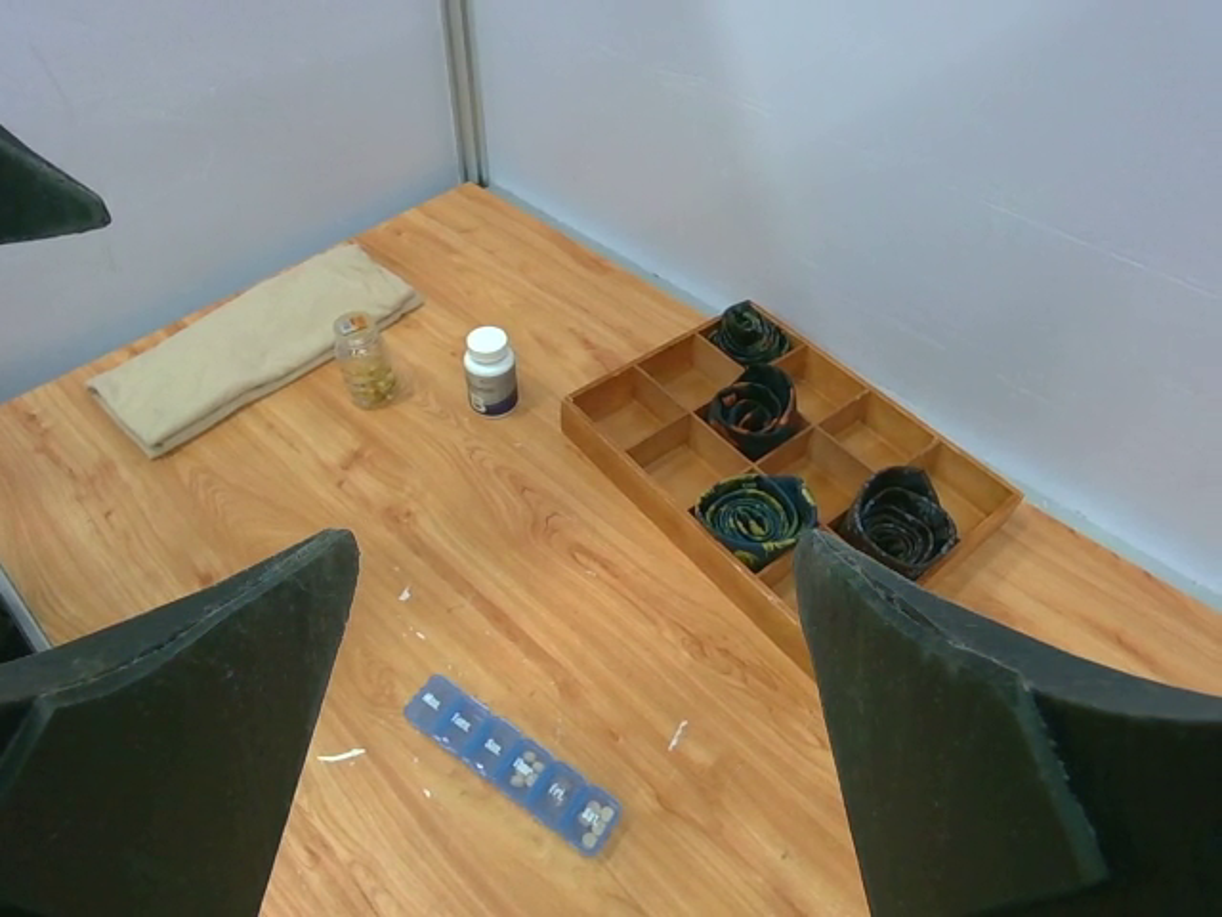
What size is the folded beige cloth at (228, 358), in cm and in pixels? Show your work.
True span: about 32.6 cm
Edges: (117, 422), (386, 270)
Span in pixels = sqrt((386 - 117)^2 + (422 - 270)^2) = 309 px
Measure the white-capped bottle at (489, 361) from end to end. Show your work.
True span: about 9.2 cm
Edges: (487, 325), (493, 415)
Span in pixels = sqrt((493 - 487)^2 + (415 - 325)^2) = 90 px
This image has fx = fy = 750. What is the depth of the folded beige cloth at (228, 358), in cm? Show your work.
Distance = focal length * true span / span in pixels = 750 * 32.6 / 309 = 79.1 cm
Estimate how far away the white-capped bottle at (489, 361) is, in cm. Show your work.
Distance = focal length * true span / span in pixels = 750 * 9.2 / 90 = 76.7 cm
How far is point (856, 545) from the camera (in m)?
0.607
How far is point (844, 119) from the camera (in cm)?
66.8
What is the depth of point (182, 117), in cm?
77.1
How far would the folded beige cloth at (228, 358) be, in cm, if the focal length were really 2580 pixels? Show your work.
Distance = focal length * true span / span in pixels = 2580 * 32.6 / 309 = 272.2 cm
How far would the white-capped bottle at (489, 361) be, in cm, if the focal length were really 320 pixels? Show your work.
Distance = focal length * true span / span in pixels = 320 * 9.2 / 90 = 32.7 cm
